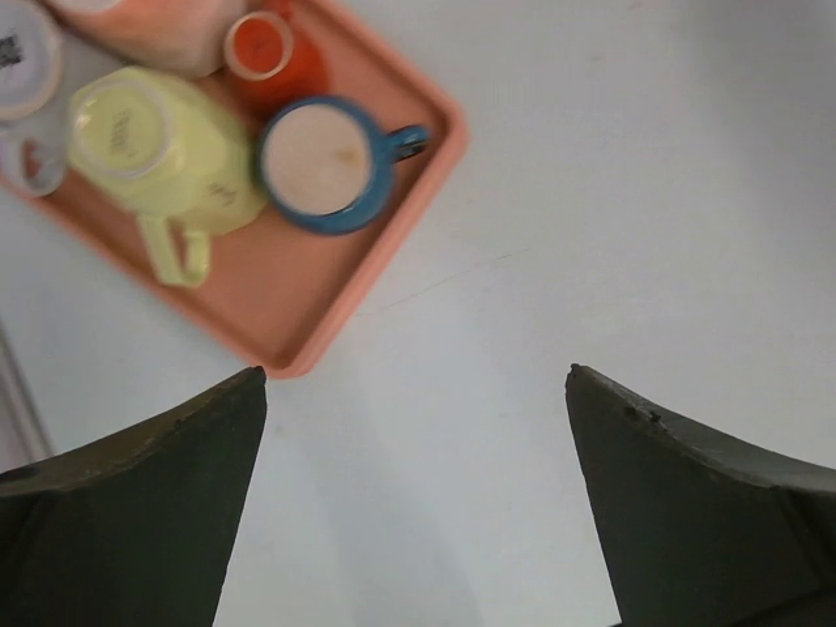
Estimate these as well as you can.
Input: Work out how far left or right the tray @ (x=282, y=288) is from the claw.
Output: From here, 0.094 meters left.
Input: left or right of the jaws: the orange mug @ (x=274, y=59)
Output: Left, judging by the image.
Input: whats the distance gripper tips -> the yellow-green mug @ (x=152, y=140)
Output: It measures 0.196 meters.
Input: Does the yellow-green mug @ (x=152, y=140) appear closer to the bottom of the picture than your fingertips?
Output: No.
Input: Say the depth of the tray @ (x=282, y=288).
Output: 0.367 meters from the camera.
